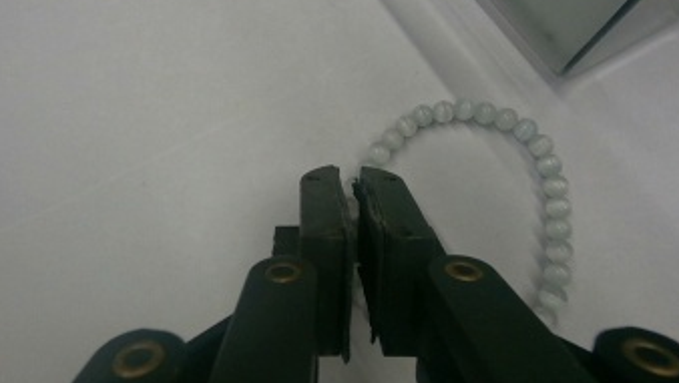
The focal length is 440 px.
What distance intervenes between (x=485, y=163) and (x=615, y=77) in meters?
0.05

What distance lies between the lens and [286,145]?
119mm

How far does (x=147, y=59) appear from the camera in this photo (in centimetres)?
12.7

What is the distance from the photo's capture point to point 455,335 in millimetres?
64

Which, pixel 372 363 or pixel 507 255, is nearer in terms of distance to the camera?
pixel 372 363

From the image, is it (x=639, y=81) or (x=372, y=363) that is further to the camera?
(x=639, y=81)

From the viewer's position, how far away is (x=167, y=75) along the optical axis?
4.93 inches

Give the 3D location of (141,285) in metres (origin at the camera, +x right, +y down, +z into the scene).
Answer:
(-0.050, 0.024, 0.106)

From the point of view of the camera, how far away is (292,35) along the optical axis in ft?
0.43

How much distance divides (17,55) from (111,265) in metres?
0.08

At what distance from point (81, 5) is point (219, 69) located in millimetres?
53

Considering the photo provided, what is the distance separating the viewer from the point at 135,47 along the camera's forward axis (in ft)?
0.42

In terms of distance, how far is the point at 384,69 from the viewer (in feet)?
0.42

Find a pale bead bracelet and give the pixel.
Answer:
(557,207)

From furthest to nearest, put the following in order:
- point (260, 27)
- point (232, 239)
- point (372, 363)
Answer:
point (260, 27) → point (232, 239) → point (372, 363)

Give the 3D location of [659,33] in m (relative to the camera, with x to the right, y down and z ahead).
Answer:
(0.095, -0.047, 0.135)

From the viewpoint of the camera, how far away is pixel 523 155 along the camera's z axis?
0.12 meters
